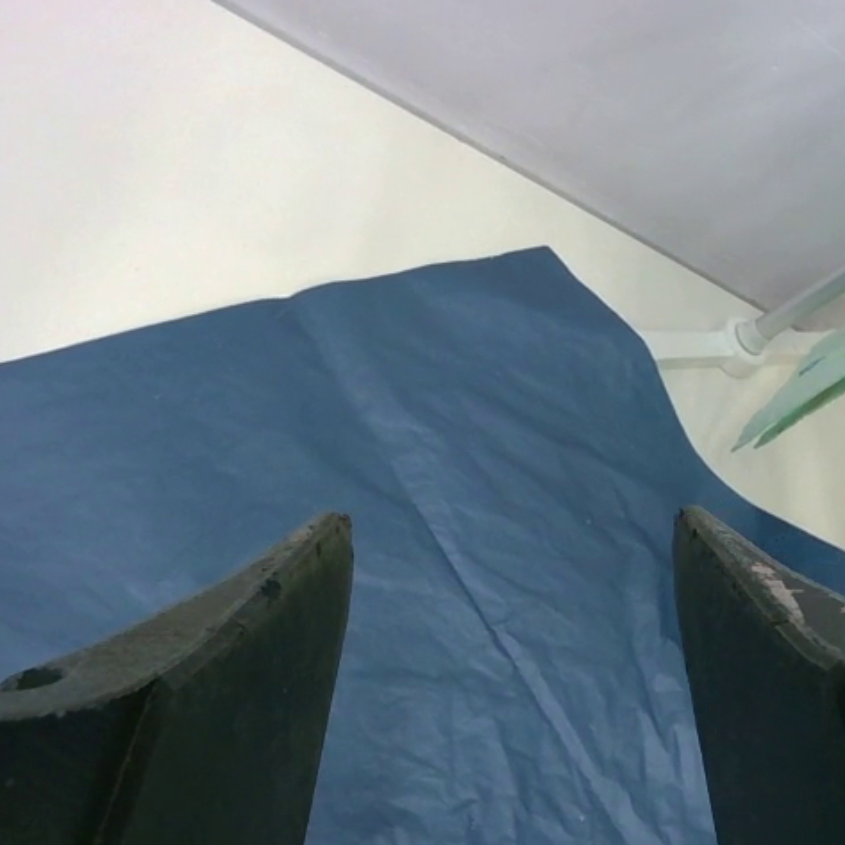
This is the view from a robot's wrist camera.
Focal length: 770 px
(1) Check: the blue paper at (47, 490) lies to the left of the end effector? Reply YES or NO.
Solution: YES
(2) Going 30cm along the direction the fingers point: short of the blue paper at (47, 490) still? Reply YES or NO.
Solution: NO
